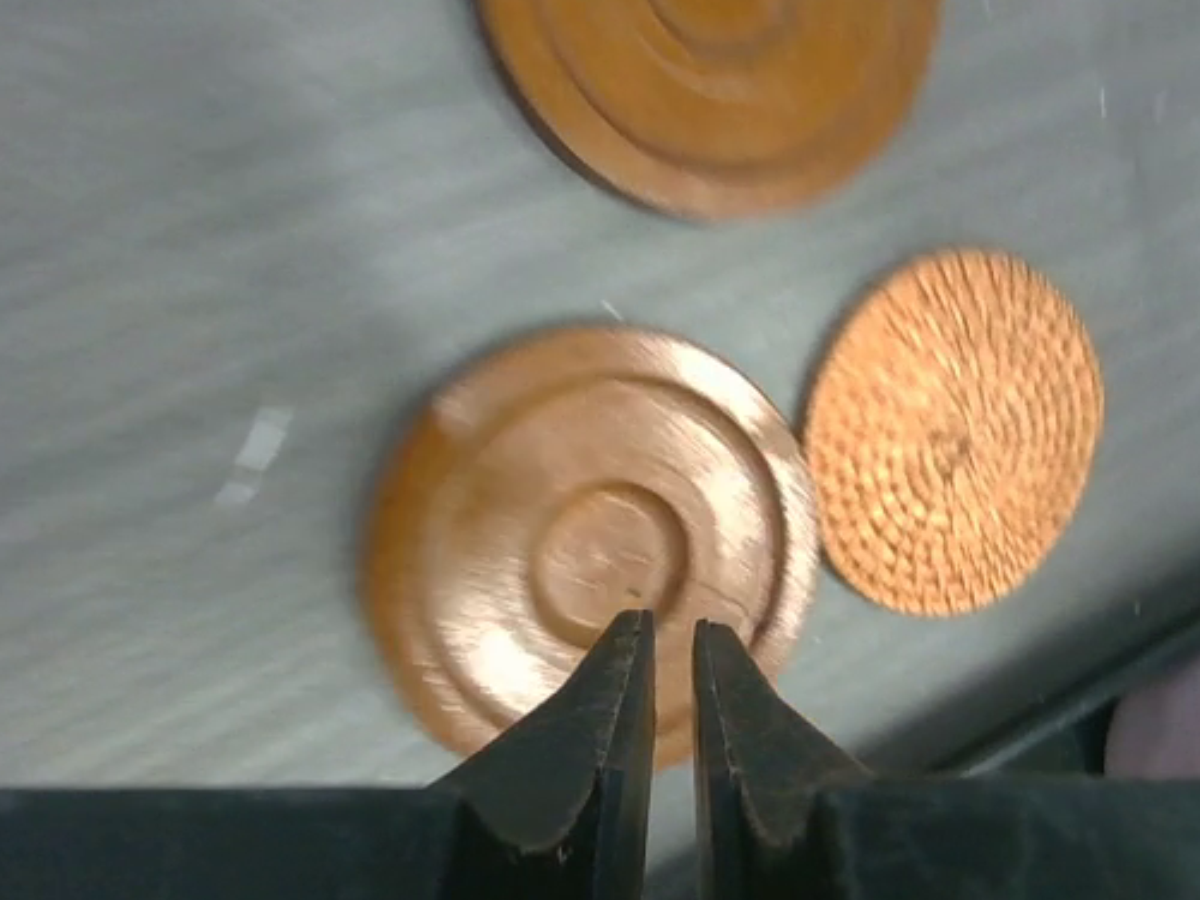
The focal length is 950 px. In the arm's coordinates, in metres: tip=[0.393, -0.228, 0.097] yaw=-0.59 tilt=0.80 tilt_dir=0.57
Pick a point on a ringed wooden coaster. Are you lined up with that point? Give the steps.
Ringed wooden coaster: pixel (956, 402)
Going straight down, the gripper lands at: (549, 549)
Offset right in the image: about 0.111 m
Offset up in the image: about 0.034 m
Image right, in the arm's axes = (cos(yaw), sin(yaw)) = (cos(-0.59), sin(-0.59)) = (0.831, -0.556)
Image up, in the arm's axes = (-sin(yaw), cos(yaw)) = (0.556, 0.831)
Move = offset right * image right + offset up * image up = 0.111 * (0.831, -0.556) + 0.034 * (0.556, 0.831) = (0.111, -0.033) m
Target = tip + move = (0.393, -0.228) + (0.111, -0.033) = (0.504, -0.261) m
Distance to move = sqrt(0.111^2 + (-0.033)^2) = 0.116 m
Lined up (within 0.02 m)? 0.116 >= 0.02, so no
